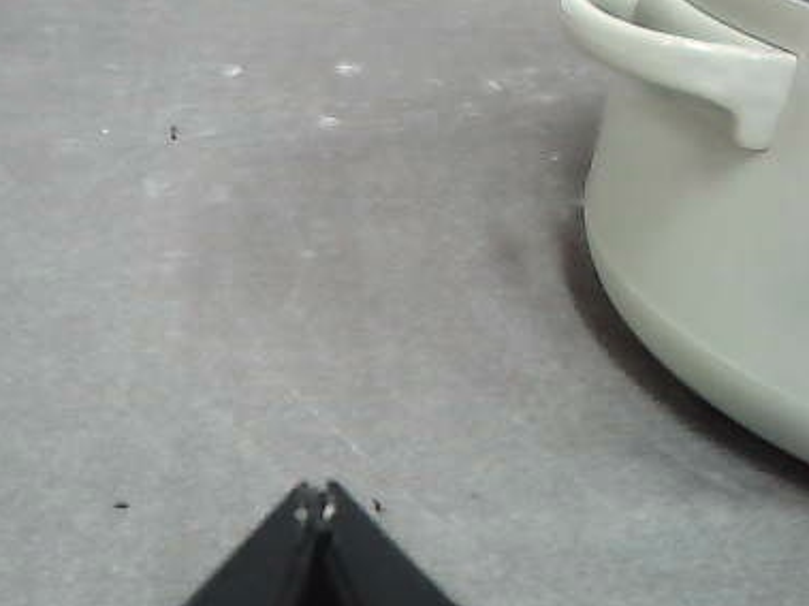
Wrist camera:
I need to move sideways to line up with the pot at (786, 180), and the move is 11.4 cm right.
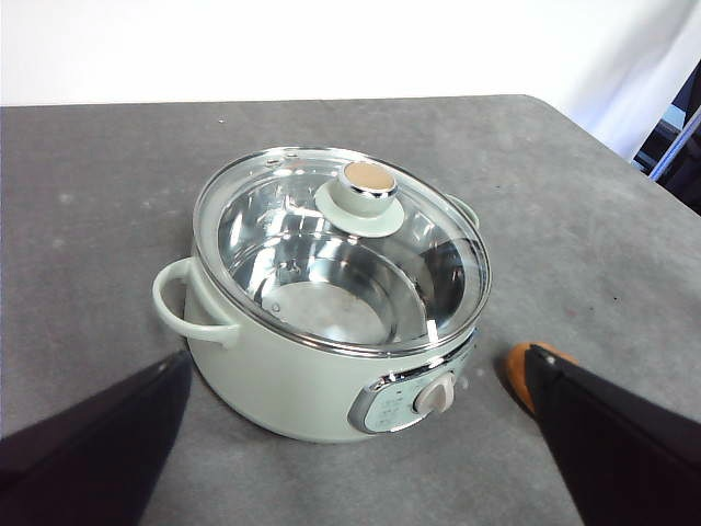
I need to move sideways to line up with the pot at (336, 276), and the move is 2.3 cm left.
